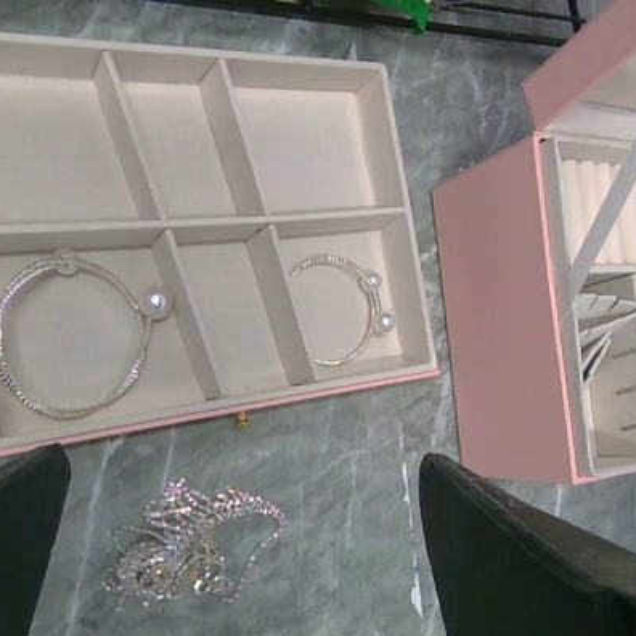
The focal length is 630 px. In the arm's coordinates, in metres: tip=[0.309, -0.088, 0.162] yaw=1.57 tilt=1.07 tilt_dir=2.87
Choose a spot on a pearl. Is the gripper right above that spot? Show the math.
Pearl: at (158, 304)
Where the gripper would land: (110, 464)
Offset right in the picture ≈ 0.015 m
Offset up in the picture ≈ 0.071 m
Picture right, in the arm's axes = (cos(yaw), sin(yaw)) = (cos(1.57), sin(1.57)) = (0.001, 1.000)
Picture up, in the arm's axes = (-sin(yaw), cos(yaw)) = (-1.000, 0.001)
Move = offset right × picture right + offset up × picture up = 0.015 × (0.001, 1.000) + 0.071 × (-1.000, 0.001) = (-0.071, 0.015) m
Goal = tip + move = (0.309, -0.088) + (-0.071, 0.015) = (0.238, -0.073) m
Length of the move = √((-0.071)² + 0.015²) = 0.073 m
Lined up (within 0.02 m)? 0.073 ≥ 0.02, so no
